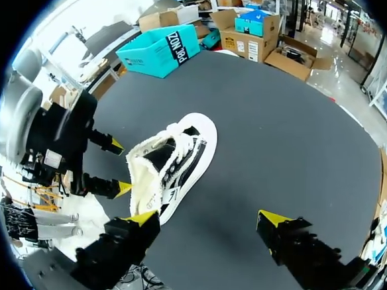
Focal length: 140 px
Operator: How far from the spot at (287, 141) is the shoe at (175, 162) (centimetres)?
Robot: 24.1 cm
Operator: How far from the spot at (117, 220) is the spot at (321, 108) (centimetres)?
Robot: 48.5 cm
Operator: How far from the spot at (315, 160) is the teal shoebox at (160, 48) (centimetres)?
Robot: 54.8 cm
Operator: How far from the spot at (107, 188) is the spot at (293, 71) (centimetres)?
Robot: 155.9 cm
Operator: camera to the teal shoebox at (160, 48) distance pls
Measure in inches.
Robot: 14.9 in
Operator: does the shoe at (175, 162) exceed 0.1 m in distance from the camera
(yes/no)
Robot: Yes
